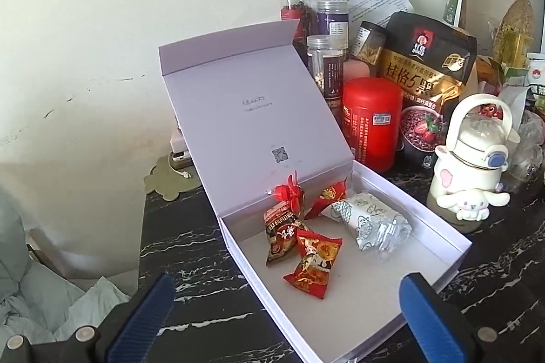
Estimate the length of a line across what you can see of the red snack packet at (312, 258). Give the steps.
Real size ≈ 6.8 cm
Edges: (303, 291), (320, 235)
Size in the image = √((320 - 303)² + (291 - 235)²) = 59 px
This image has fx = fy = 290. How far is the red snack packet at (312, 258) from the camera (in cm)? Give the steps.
Depth = focal length · real size / size in the image = 290 · 6.8 / 59 = 33.4 cm
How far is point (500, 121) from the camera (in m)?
0.319
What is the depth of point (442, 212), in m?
0.351
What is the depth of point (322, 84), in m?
0.441
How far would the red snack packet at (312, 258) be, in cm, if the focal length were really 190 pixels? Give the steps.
Depth = focal length · real size / size in the image = 190 · 6.8 / 59 = 21.9 cm
